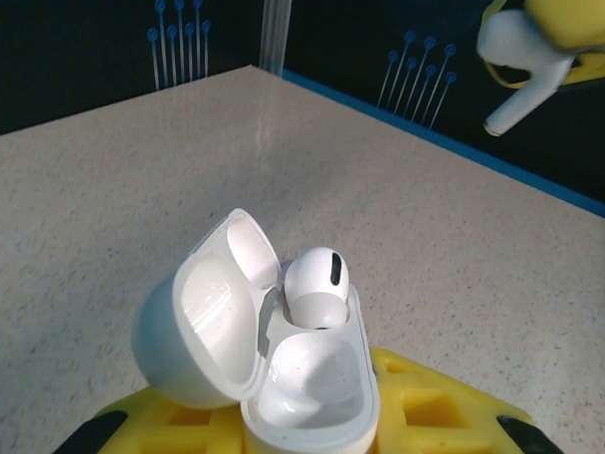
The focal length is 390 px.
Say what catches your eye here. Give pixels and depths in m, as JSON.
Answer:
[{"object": "lid", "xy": [200, 320], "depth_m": 0.056}, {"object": "white charging case", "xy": [310, 390], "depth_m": 0.064}]

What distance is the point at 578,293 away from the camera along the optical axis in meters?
0.42

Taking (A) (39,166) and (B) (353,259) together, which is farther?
(A) (39,166)

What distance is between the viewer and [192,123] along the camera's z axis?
22.50 inches

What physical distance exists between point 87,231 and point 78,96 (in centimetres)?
26.3

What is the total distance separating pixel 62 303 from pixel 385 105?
63.1 centimetres

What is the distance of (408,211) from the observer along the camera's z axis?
49.1cm

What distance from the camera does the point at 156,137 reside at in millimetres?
527

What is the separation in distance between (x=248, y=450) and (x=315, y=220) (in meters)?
0.40

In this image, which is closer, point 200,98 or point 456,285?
point 456,285

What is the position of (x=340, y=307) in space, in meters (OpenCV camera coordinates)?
(0.008, 0.017, 0.081)

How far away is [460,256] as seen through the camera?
440mm

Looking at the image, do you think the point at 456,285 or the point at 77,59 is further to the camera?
the point at 77,59

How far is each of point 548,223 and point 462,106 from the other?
25.5 centimetres

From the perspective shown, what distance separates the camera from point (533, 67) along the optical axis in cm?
9.8

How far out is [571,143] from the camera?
1.956ft

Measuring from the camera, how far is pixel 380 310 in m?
0.36

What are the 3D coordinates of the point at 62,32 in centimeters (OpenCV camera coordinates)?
(-30.0, -24.3, 48.2)
